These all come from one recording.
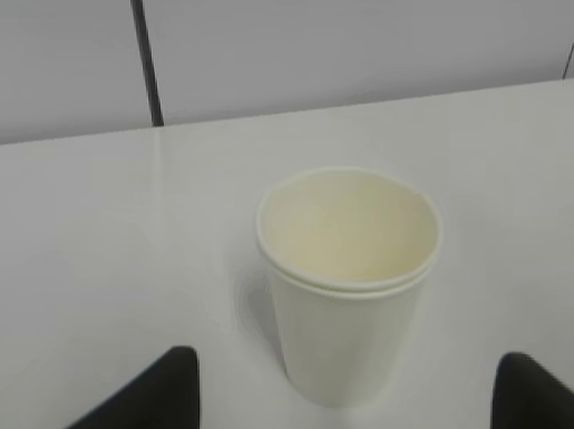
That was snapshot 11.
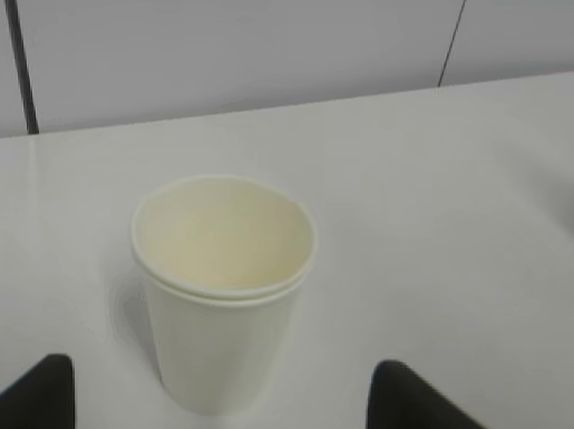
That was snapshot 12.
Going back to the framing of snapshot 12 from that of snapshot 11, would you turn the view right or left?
right
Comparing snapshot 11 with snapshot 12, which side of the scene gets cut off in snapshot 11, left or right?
right
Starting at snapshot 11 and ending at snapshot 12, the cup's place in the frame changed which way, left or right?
left
